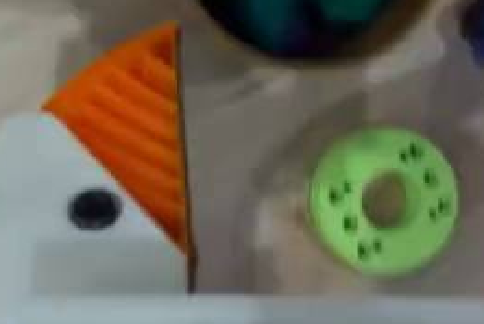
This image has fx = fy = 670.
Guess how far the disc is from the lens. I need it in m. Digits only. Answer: 0.416
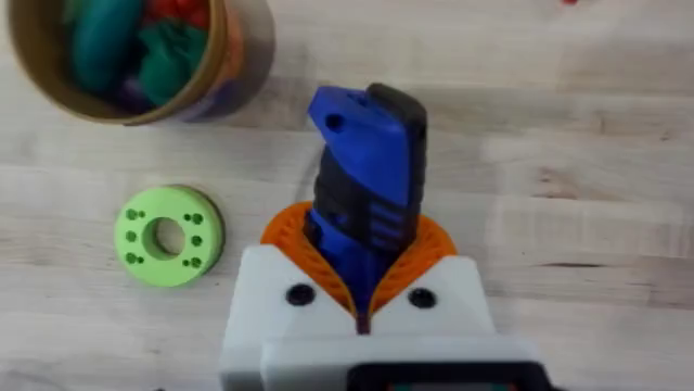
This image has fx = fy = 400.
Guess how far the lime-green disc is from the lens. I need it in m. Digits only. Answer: 0.337
